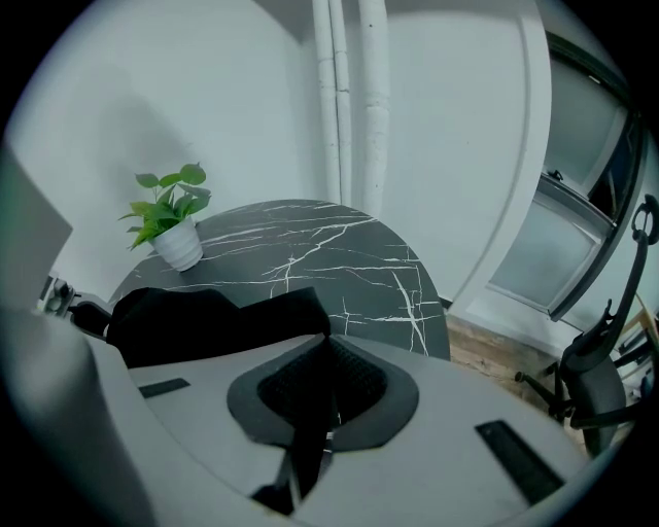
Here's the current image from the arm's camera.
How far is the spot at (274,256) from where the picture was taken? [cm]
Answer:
Approximately 28.4 centimeters.
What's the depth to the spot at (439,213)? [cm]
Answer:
It's 58.9 centimeters away.
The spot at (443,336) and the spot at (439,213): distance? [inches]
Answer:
About 25.2 inches.
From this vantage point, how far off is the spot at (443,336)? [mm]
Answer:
It's about 146 millimeters away.
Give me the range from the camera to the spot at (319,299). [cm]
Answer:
20.5 centimeters.
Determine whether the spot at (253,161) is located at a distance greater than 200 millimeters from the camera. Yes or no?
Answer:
Yes.
